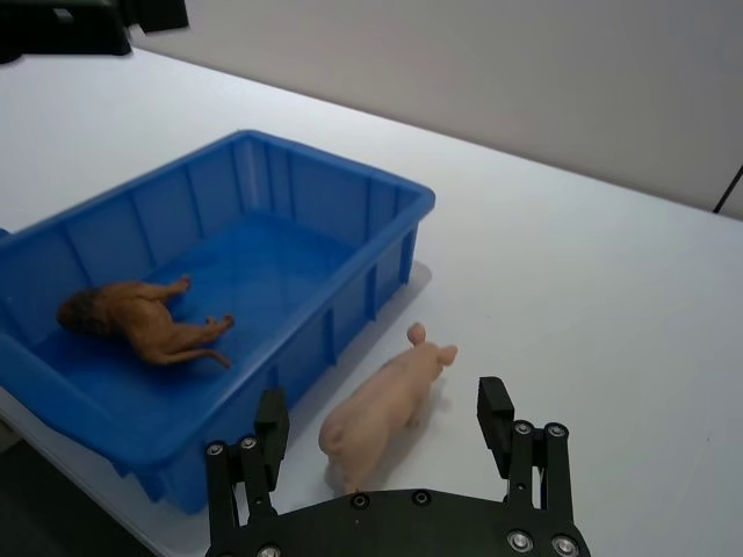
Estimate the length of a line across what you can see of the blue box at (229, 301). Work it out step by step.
Real size ~ 17.9 cm
Edges: (108, 192), (316, 379)
Size in pixels = sqrt((316 - 108)**2 + (379 - 192)**2) = 280 px
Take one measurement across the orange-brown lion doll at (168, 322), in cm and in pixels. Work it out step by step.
Real size ~ 10.2 cm
Edges: (58, 322), (232, 322)
Size in pixels = 232 - 58 = 174 px
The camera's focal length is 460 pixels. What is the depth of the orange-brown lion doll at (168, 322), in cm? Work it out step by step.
Distance = focal length * real size / size in pixels = 460 * 10.2 / 174 = 27.0 cm
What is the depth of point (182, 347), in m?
0.26
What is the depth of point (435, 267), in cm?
36.9
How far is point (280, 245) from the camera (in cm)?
37.2
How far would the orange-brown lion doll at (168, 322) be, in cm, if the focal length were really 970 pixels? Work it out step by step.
Distance = focal length * real size / size in pixels = 970 * 10.2 / 174 = 56.9 cm
